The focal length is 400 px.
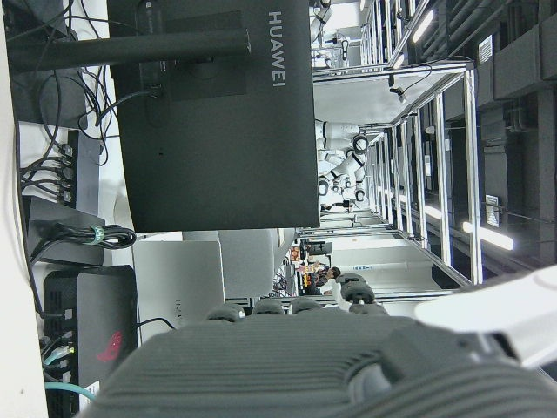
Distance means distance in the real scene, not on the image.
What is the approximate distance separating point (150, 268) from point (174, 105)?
33.2cm

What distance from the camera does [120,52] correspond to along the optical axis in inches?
22.40

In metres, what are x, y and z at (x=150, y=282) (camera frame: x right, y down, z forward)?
(-0.261, 0.142, 0.813)

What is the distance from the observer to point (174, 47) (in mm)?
567

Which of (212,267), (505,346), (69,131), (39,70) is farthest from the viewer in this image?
(212,267)

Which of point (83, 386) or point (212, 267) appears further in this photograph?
point (212, 267)

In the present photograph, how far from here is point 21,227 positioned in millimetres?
497

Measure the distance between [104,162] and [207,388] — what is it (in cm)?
77.4

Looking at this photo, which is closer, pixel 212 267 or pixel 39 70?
pixel 39 70

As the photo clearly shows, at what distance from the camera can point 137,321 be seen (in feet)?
2.628

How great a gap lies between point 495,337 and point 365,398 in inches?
1.42

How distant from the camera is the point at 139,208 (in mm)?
730

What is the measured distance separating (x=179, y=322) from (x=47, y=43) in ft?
1.795

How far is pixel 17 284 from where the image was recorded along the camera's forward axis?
47.4 cm

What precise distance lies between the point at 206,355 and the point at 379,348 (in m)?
0.041

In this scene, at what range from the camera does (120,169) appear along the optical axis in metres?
0.843

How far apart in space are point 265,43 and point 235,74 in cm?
6.7

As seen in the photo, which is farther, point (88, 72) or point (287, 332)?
point (88, 72)

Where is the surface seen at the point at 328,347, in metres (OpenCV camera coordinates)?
(0.012, 0.032, 0.096)

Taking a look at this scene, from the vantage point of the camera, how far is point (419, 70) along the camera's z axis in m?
1.904

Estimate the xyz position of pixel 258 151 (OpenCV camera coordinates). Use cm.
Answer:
(-3.4, -9.9, 66.6)

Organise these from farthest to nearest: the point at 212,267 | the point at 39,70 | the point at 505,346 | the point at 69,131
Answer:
the point at 212,267
the point at 69,131
the point at 39,70
the point at 505,346

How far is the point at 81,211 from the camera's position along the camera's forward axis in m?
0.655
